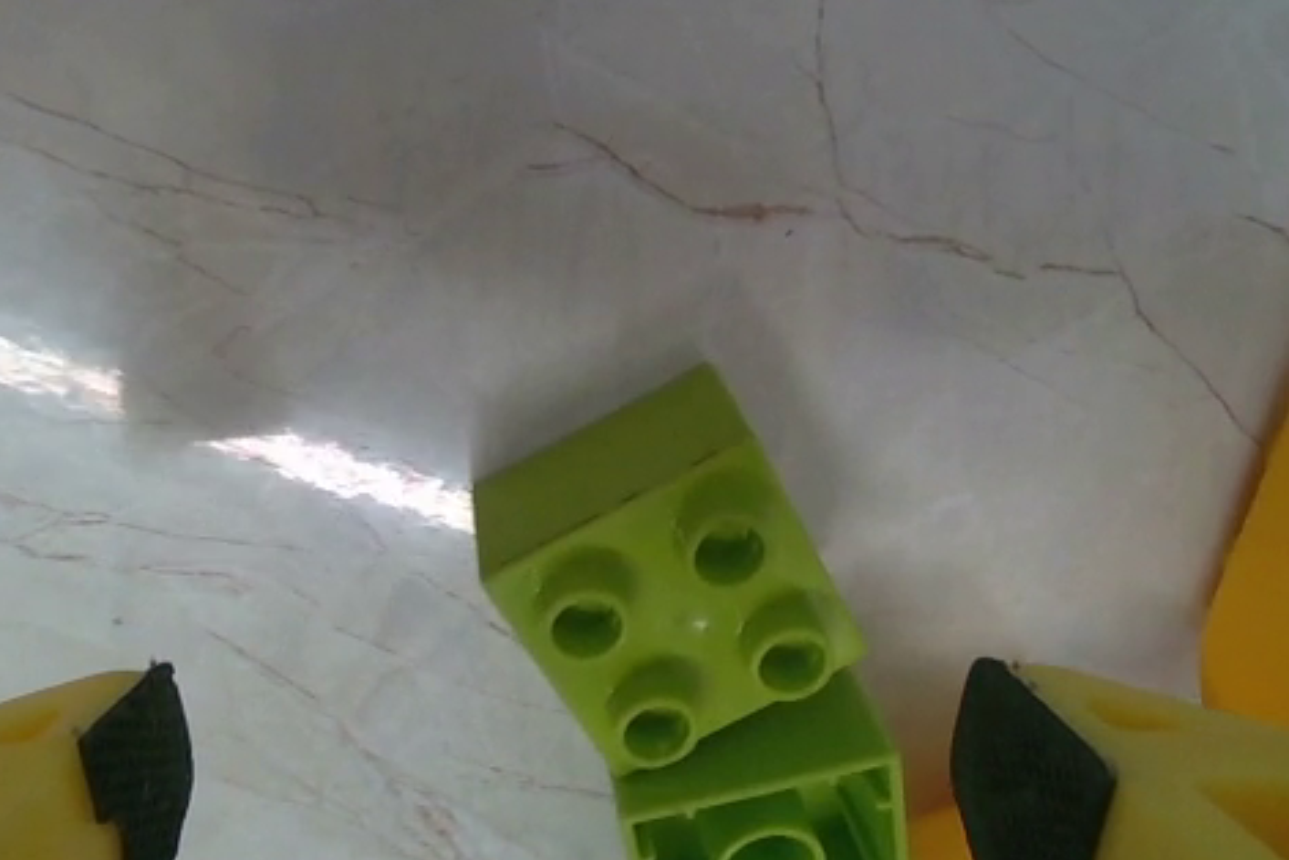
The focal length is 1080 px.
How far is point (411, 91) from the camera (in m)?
0.11
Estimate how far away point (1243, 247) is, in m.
0.12
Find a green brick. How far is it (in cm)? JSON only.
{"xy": [655, 573], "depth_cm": 11.0}
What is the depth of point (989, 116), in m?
0.12
